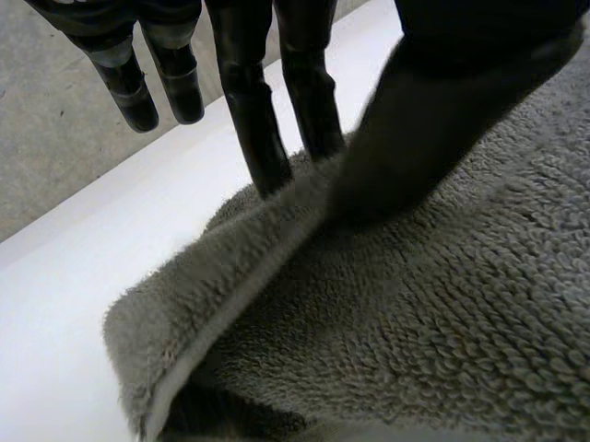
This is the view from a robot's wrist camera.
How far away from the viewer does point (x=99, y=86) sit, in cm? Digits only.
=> 51.8
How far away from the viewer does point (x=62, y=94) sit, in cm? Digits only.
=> 49.9
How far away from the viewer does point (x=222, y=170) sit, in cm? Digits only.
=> 35.6
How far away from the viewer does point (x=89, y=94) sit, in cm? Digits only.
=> 51.6
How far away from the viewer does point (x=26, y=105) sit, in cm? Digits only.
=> 48.2
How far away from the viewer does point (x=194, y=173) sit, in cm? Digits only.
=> 38.3
